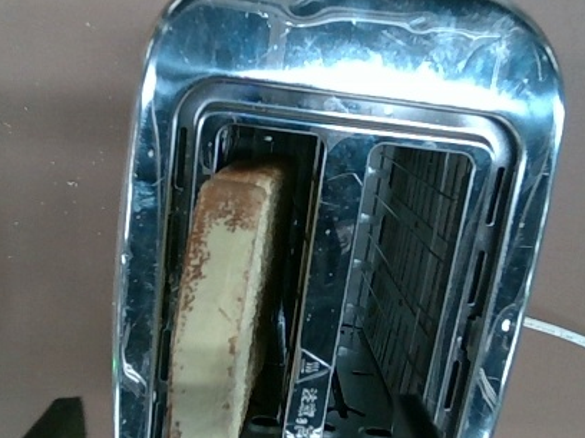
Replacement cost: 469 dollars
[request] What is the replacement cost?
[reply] 469 dollars
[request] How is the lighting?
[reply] Bright glare on shiny metal
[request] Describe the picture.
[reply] A slice of bread sits in the left slot of a shiny two-slot metal toaster on a brownish surface, while the right slot is empty.
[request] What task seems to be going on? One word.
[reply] Toasting
[request] camera distance: the toast at [221, 312] less than the spot at pixel [473, 315]? (Y/N)
[reply] Y
[request] please estimate depth for the spot at pixel [390, 318]
Roughly is fine.
[reply] around 29 centimeters
